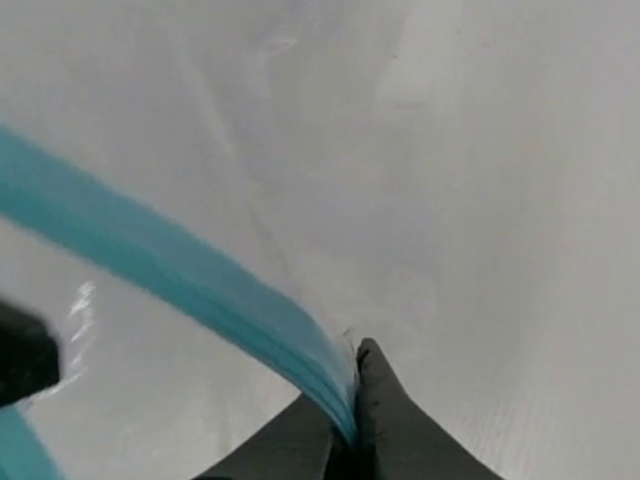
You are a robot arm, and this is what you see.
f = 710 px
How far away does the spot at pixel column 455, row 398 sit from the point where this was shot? About 359 millimetres
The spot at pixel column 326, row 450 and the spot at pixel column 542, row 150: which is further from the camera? The spot at pixel column 542, row 150
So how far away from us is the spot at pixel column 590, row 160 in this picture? About 390 millimetres
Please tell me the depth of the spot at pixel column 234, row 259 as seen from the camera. About 383 millimetres
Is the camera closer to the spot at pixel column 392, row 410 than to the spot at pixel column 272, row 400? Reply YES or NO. YES
